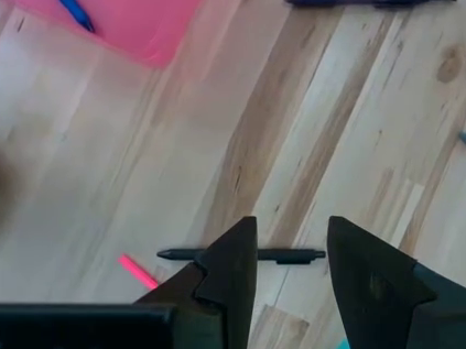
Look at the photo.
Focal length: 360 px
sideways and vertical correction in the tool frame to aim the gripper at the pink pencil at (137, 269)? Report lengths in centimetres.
12.4 centimetres left; 13.1 centimetres down
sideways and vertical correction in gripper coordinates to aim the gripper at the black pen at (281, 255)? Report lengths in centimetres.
0.3 centimetres right; 12.0 centimetres down
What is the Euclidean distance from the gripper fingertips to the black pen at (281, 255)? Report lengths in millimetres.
212 millimetres
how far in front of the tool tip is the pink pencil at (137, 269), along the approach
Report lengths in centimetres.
16.8 centimetres
